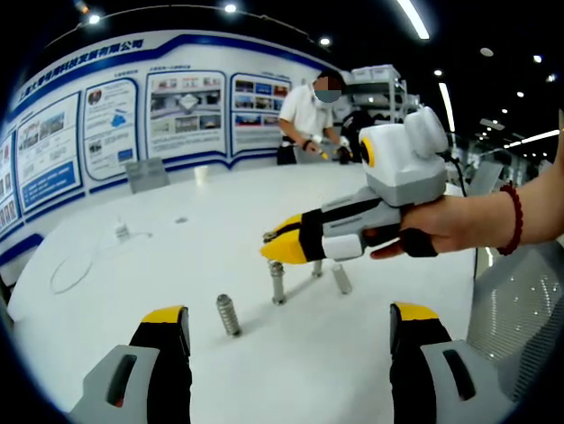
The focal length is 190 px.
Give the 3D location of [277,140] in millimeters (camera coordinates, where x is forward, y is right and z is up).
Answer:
(2622, -74, 1033)

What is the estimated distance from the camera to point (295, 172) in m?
1.10

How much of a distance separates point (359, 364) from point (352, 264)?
17.4 cm

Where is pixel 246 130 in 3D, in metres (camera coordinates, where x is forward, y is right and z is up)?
(2.273, -0.459, 1.049)

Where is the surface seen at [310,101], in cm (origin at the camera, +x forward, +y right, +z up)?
(135.6, 22.5, 89.8)

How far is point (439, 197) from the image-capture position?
120 mm

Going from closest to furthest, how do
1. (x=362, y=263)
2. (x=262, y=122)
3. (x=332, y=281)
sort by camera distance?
1. (x=332, y=281)
2. (x=362, y=263)
3. (x=262, y=122)

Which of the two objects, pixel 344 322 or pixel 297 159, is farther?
pixel 297 159

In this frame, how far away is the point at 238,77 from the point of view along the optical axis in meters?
1.93

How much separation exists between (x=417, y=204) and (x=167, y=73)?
239.9 centimetres

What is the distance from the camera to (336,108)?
7.940 feet

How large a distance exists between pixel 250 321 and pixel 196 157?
2174 mm

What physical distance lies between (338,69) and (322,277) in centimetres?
407.8

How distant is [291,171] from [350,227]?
102.1 cm

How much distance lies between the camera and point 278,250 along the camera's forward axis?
16.9cm

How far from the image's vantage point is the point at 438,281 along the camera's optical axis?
0.708ft

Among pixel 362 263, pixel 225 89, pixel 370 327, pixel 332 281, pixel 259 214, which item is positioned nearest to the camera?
pixel 370 327

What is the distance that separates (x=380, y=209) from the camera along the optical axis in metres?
0.14

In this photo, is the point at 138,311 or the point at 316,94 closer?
the point at 138,311

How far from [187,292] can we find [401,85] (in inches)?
113.48

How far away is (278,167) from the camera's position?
1.32m

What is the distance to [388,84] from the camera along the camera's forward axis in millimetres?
1643

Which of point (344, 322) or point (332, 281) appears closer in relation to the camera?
point (344, 322)
